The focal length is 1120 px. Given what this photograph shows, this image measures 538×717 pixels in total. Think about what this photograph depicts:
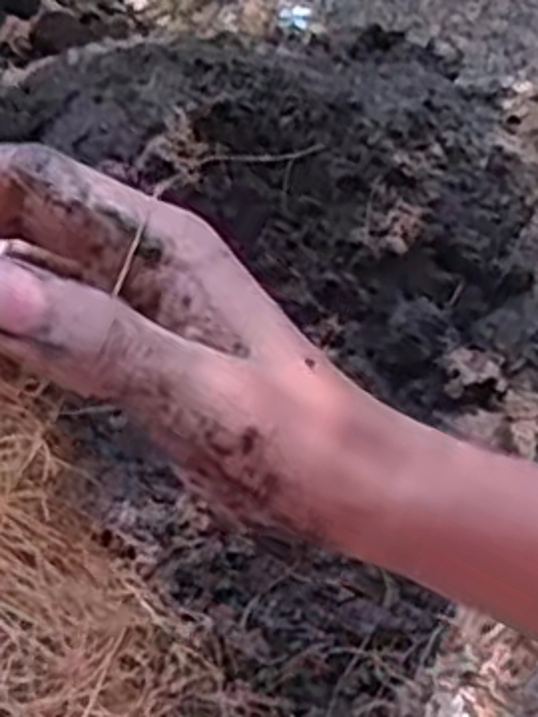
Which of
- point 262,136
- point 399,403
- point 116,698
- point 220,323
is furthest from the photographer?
point 262,136

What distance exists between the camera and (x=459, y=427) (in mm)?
672

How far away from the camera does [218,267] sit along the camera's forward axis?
0.919 feet

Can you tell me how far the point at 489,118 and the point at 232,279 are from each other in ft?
1.908

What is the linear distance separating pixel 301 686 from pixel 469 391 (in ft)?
0.653

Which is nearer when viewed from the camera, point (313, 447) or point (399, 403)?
point (313, 447)

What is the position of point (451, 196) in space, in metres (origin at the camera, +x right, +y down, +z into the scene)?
(0.119, -0.106, 0.735)

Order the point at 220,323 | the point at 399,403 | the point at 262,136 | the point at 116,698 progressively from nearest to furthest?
1. the point at 220,323
2. the point at 116,698
3. the point at 399,403
4. the point at 262,136

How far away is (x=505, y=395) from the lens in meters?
0.683

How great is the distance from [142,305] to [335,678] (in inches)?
15.07

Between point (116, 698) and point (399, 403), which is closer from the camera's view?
point (116, 698)

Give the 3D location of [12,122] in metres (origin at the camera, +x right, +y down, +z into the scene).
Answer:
(-0.181, -0.167, 0.797)

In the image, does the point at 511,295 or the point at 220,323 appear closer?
the point at 220,323

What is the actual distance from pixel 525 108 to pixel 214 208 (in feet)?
0.888

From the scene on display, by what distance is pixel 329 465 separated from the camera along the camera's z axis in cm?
27.8

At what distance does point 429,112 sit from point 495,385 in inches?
8.15

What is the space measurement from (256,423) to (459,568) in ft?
0.282

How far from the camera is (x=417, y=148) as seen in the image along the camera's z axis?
746 mm

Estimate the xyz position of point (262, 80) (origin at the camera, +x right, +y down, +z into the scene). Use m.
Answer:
(-0.005, -0.189, 0.770)

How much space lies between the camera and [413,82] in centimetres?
81.1

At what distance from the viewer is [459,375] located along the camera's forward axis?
0.669 metres

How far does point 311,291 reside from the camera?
709mm

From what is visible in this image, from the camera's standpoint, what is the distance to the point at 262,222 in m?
0.723
